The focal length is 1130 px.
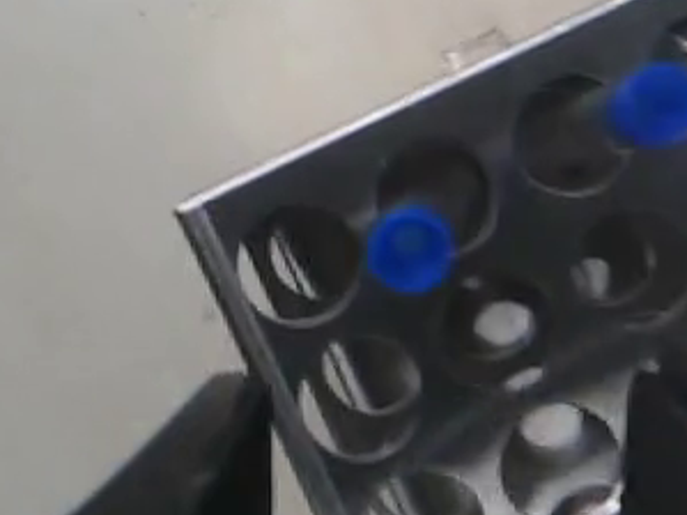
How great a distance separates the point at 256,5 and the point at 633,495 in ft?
0.629

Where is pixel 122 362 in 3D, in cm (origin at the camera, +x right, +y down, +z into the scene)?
(-5.3, 2.5, 28.4)

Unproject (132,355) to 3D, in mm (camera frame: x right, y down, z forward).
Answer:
(-50, 23, 284)

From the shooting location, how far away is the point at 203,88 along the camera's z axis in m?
0.279

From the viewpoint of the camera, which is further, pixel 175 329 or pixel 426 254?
pixel 175 329

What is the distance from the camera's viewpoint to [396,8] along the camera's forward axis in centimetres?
27.3

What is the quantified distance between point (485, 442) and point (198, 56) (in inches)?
5.15

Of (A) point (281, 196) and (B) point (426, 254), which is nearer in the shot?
(B) point (426, 254)

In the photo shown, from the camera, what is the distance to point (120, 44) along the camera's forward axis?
28.0cm

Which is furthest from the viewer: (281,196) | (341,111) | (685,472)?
(341,111)

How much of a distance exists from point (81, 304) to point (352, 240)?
4.43 inches

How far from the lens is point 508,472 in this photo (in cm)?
19.6

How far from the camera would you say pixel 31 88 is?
0.928ft

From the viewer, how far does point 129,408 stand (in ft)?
0.934

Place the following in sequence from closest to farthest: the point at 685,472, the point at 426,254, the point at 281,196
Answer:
the point at 685,472, the point at 426,254, the point at 281,196

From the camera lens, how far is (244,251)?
0.641ft

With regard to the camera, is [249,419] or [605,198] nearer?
[249,419]

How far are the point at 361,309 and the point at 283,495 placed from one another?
0.102 meters

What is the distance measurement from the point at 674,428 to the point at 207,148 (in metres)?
0.193

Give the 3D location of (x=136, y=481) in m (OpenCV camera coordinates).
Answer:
(-0.016, 0.018, 0.095)

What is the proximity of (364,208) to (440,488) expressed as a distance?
50mm

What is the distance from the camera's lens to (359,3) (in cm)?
27.4

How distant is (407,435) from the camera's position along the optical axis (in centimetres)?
19.7
